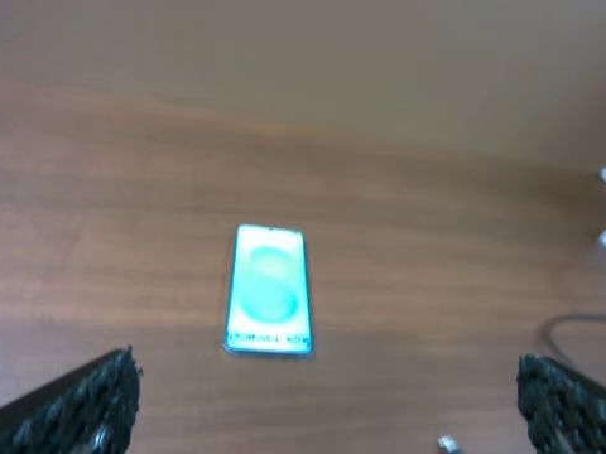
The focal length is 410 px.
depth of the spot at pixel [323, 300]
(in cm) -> 37.8 cm
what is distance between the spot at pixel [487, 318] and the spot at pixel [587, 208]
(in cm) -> 40.7 cm
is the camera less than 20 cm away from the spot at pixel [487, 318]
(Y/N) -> N
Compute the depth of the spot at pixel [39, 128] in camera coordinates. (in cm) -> 48.1 cm
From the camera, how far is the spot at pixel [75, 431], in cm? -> 7.8 cm
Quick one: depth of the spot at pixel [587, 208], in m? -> 0.657 m
